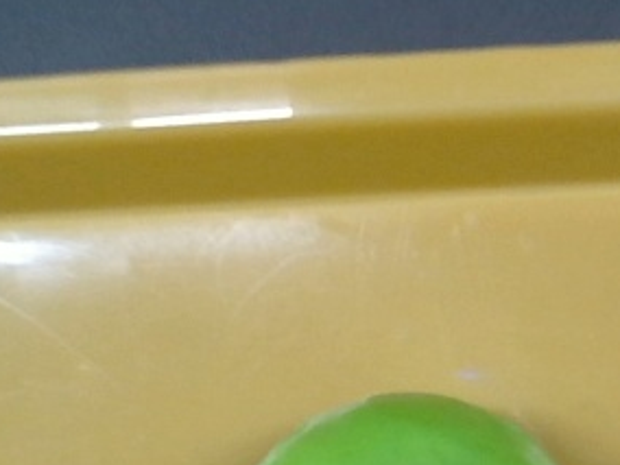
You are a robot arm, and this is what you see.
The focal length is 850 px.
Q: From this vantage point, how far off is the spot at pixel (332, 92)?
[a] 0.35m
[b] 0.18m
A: [b] 0.18m
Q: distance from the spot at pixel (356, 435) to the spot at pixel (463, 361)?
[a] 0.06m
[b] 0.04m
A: [a] 0.06m
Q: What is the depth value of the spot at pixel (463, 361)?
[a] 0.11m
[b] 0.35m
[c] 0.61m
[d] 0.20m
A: [d] 0.20m
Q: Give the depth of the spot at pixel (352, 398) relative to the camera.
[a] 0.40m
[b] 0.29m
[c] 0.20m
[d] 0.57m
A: [c] 0.20m
